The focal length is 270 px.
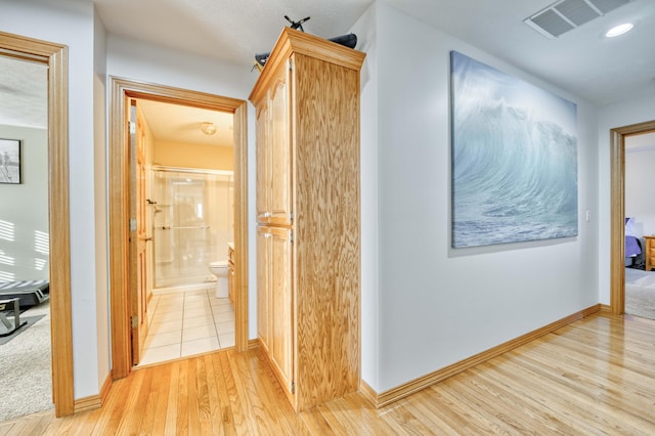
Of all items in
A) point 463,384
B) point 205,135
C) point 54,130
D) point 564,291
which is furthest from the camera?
point 205,135

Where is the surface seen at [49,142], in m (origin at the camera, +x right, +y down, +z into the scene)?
(-1.53, -0.42, 1.51)

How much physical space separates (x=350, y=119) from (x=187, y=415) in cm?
197

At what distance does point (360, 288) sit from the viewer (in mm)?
1751

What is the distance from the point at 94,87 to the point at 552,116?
363 centimetres

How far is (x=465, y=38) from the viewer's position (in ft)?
6.32

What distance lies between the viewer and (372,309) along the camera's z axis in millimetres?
1652

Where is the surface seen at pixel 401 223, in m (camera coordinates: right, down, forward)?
(0.46, 0.03, 1.69)

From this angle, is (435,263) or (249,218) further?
(249,218)

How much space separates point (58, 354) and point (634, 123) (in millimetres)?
5328

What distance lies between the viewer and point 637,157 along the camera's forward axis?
19.2 ft

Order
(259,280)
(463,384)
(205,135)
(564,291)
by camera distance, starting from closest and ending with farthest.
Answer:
(463,384), (259,280), (564,291), (205,135)

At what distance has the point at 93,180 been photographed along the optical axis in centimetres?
162

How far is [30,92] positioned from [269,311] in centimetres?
335

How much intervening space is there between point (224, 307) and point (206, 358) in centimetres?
128

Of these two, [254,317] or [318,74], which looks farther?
[254,317]

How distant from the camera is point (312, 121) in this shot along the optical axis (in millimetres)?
1575

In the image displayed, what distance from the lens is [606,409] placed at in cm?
159

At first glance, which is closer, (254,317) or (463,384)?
(463,384)

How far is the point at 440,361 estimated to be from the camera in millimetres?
1871

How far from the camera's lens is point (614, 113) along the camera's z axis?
309 cm

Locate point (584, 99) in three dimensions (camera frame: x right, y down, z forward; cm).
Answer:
(281, -129, 299)

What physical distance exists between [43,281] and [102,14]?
3.51 metres
